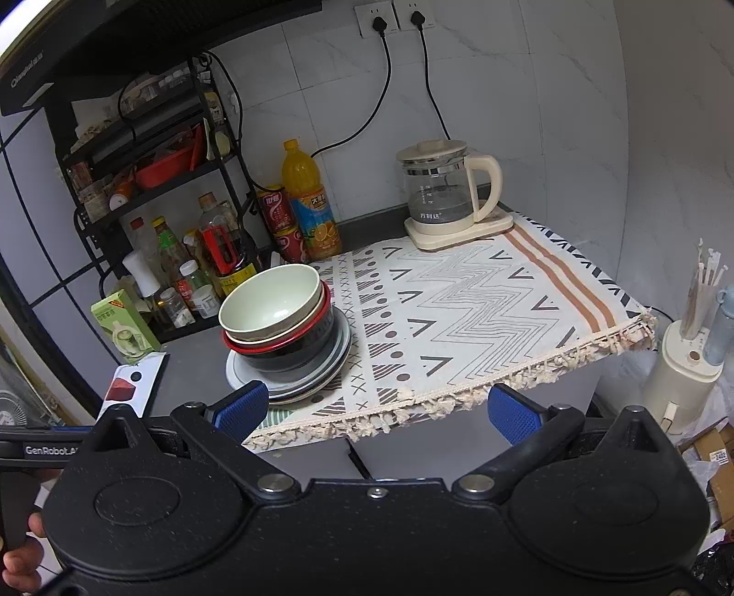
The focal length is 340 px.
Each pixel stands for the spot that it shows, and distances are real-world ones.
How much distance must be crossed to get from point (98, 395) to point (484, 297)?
151.0 cm

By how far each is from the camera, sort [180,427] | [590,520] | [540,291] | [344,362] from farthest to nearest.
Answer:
[540,291], [344,362], [180,427], [590,520]

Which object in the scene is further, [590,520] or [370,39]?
[370,39]

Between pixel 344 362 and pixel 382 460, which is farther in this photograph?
pixel 382 460

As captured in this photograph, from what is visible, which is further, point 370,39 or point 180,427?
point 370,39

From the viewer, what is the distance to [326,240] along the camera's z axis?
0.774 metres

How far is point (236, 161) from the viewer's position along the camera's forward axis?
70.3 centimetres

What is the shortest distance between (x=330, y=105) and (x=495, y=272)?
20.38 inches

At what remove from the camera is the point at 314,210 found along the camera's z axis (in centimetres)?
72.7

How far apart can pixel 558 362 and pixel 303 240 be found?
2.015 feet

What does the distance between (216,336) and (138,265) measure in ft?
0.803

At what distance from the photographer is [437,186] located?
65.0 centimetres

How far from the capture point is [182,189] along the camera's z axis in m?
0.709

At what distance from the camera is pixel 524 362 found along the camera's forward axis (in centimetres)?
43.9

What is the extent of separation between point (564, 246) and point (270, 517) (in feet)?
2.326

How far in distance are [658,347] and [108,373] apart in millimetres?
2018

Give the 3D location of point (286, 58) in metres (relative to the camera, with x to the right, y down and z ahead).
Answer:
(-0.199, -0.545, 0.600)

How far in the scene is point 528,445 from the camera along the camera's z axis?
0.069 m

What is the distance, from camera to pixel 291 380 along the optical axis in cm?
44.7

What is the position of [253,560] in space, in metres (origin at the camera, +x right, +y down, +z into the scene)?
(-0.018, 0.038, 0.037)

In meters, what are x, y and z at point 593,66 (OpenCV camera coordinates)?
(0.650, -0.711, 0.679)

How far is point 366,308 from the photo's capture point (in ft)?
2.011

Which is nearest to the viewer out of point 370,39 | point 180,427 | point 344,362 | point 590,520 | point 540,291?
point 590,520
